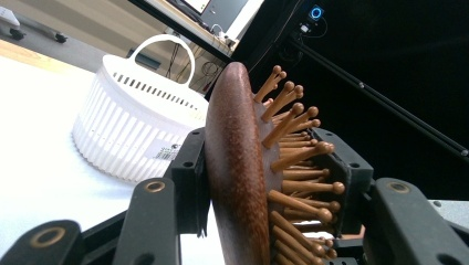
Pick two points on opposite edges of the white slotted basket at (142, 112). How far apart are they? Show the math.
Real size ≈ 18.6 cm
Edge pixels: (116, 176), (177, 37)
Size in pixels = √((177 − 116)² + (176 − 37)²) = 152 px
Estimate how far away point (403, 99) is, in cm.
111.3
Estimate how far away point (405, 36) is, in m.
1.157
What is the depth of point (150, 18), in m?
1.361
